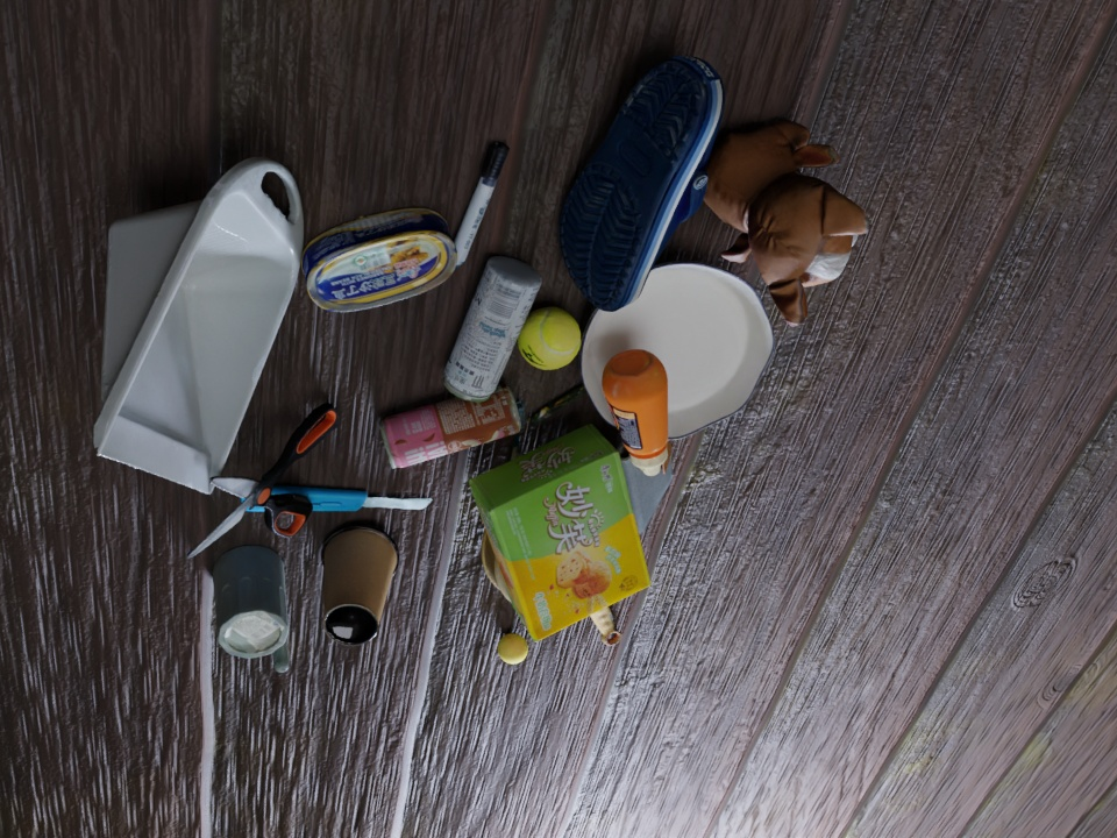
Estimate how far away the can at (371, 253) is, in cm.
101.9
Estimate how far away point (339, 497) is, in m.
1.206
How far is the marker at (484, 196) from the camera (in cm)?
102.2
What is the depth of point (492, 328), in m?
1.060
